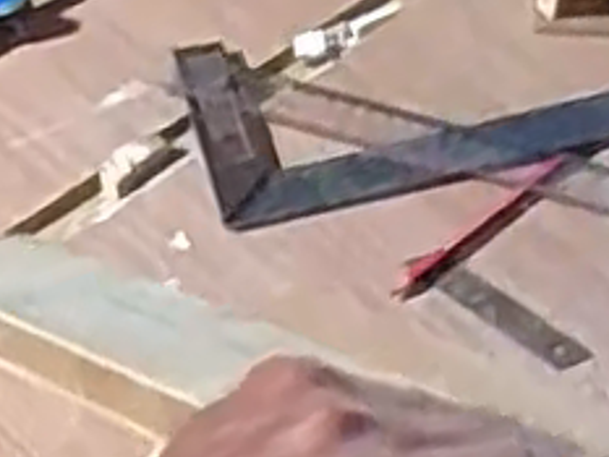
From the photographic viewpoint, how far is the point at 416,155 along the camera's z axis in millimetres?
713

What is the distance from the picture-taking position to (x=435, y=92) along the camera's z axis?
2.426 ft

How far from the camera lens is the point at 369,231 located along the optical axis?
0.69m

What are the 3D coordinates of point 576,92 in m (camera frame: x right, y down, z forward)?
(0.139, -0.069, 0.737)

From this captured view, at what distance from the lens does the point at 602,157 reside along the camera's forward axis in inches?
28.13

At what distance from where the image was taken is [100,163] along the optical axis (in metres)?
0.72

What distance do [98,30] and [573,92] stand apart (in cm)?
25.1

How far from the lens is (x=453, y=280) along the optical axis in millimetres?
678

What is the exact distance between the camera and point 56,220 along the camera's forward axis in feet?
2.33

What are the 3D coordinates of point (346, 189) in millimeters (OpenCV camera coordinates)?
(20, -19, 708)

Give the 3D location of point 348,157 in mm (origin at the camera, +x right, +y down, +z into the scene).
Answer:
(22, -35, 719)

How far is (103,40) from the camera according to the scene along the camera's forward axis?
30.34 inches

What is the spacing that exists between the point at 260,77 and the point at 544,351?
208 millimetres

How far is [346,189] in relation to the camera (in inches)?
27.87
